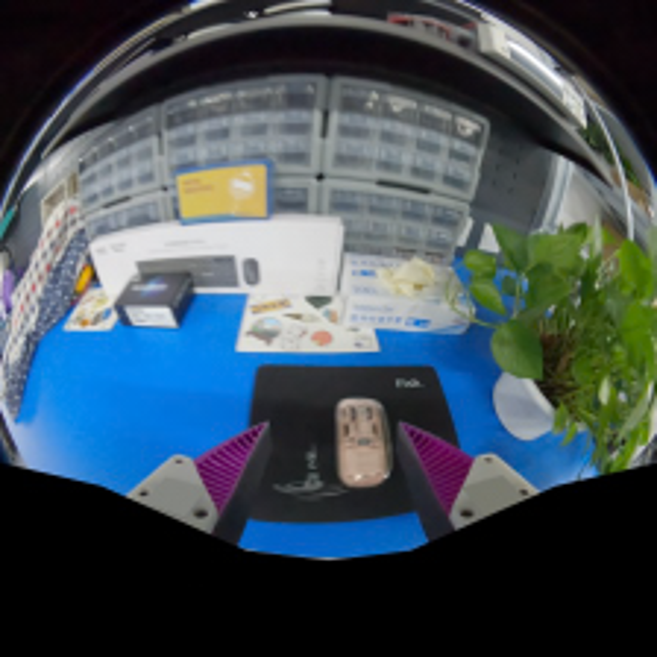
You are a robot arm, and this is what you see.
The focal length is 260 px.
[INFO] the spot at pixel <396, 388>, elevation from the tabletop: 0.000 metres.
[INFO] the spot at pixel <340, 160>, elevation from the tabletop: 0.233 metres.
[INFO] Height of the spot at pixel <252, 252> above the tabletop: 0.088 metres.
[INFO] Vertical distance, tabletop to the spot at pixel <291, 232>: 0.125 metres.
